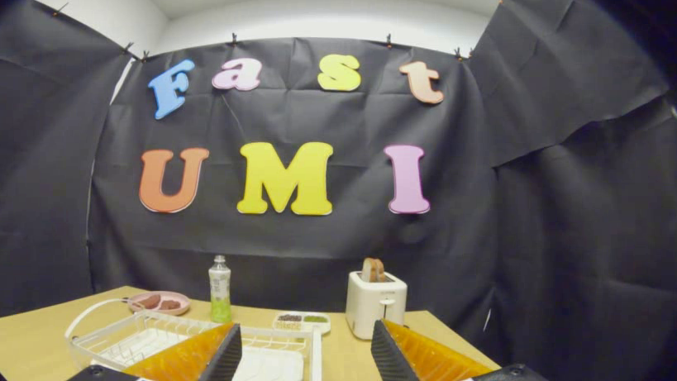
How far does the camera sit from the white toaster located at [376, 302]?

55.8 cm

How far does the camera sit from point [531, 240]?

69.2 cm

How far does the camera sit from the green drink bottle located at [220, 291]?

58.6 cm

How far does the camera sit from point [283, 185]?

86.0 cm

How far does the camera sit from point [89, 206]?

71.3 cm

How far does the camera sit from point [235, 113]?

89.4 cm

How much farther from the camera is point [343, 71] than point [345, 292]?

16.1 cm

